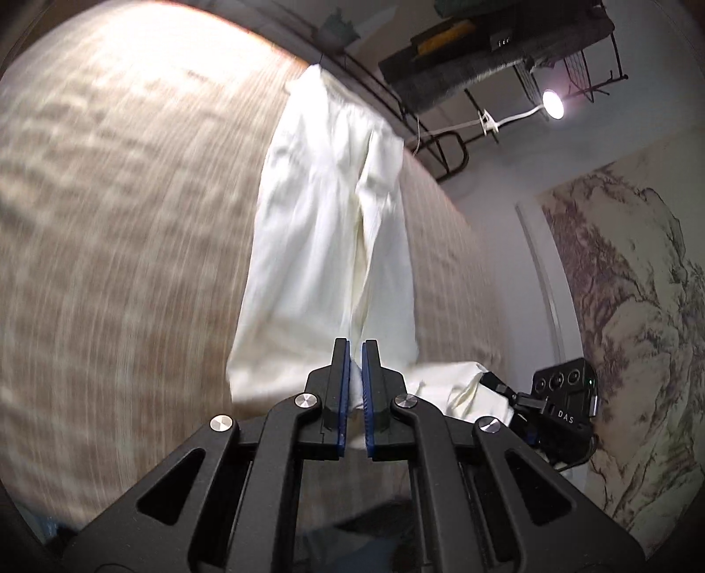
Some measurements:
### does the spot at pixel column 198, row 152 exceed 10 centimeters in distance from the camera
Options: Yes | No
Yes

### Work out whether the spot at pixel column 133, row 169 or the spot at pixel column 514, row 88 is the more distant one.
Options: the spot at pixel column 514, row 88 | the spot at pixel column 133, row 169
the spot at pixel column 514, row 88

### Given the spot at pixel column 551, row 330 and the spot at pixel column 208, row 376, return the one farther from the camera.
Options: the spot at pixel column 208, row 376 | the spot at pixel column 551, row 330
the spot at pixel column 551, row 330

### Which is farther out, the spot at pixel column 579, row 347 or the spot at pixel column 481, row 199?
Options: the spot at pixel column 579, row 347 | the spot at pixel column 481, row 199
the spot at pixel column 481, row 199

